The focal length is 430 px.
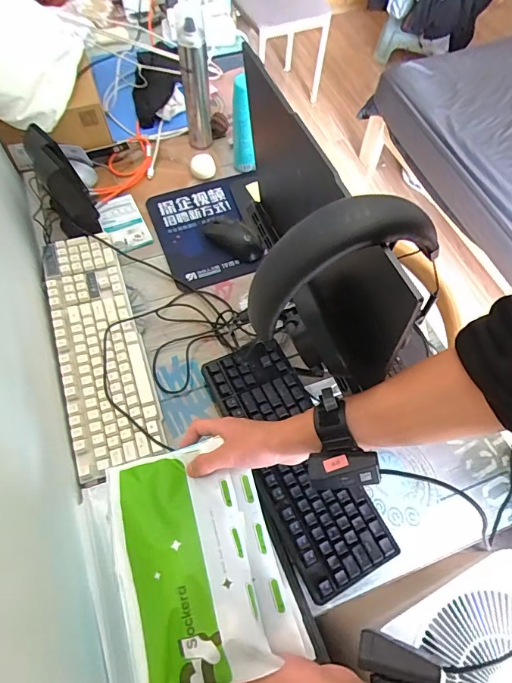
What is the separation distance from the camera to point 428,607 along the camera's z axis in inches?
21.92

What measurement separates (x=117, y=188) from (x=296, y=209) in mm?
394

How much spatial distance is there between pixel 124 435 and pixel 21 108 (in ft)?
2.042

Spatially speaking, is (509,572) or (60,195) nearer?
(509,572)

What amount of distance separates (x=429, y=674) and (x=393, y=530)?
24.4 cm

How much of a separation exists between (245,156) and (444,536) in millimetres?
773

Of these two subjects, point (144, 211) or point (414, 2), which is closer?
point (144, 211)

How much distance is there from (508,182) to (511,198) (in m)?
0.053

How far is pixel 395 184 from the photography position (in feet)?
6.567

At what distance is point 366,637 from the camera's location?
39.0 cm

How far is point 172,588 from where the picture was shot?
15.91 inches

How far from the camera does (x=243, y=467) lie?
48.2cm

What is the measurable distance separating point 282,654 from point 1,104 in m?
0.945

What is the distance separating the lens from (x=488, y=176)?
1.400 metres

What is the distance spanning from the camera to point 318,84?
6.636 ft

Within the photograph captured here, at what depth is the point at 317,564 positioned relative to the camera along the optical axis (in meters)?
0.539

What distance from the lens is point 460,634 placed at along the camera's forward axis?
54.3 cm

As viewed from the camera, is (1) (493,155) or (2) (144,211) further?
(1) (493,155)

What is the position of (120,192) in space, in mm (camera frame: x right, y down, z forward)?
(-281, -310, 889)

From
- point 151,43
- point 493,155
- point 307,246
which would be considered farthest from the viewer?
point 493,155

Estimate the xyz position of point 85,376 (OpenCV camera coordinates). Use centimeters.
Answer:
(-26.6, 5.5, 66.7)

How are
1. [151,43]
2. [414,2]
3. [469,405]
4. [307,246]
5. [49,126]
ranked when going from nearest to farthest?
1. [307,246]
2. [469,405]
3. [49,126]
4. [151,43]
5. [414,2]

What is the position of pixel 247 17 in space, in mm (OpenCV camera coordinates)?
(-44, -1658, 2181)
